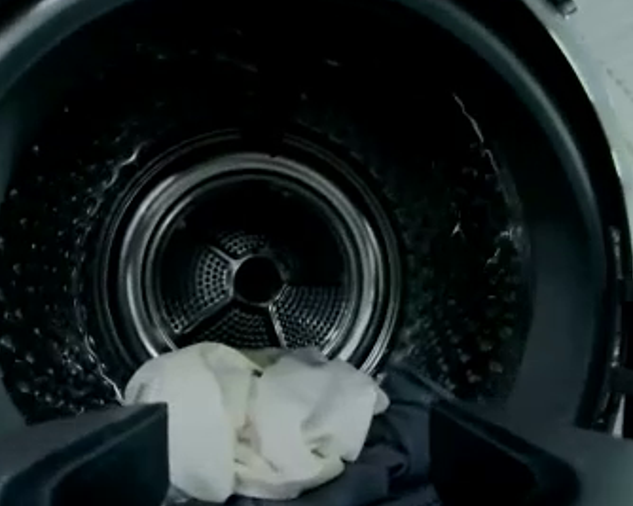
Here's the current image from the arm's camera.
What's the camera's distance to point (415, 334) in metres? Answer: Roughly 0.516 m.
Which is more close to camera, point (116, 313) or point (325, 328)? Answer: The closer one is point (116, 313).
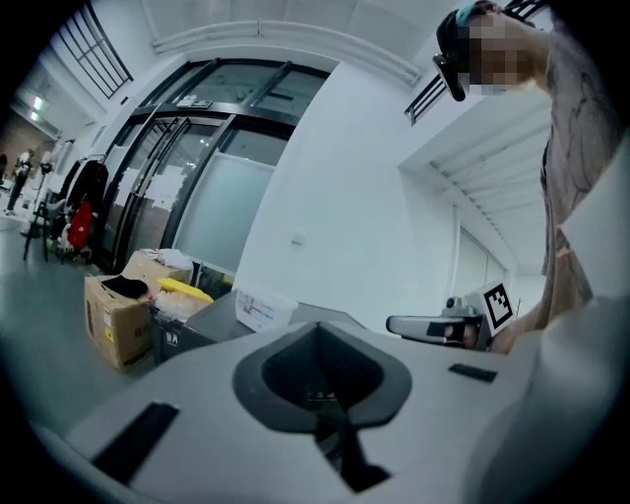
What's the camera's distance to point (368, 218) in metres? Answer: Roughly 1.296 m.
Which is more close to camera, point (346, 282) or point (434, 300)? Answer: The closer one is point (346, 282).
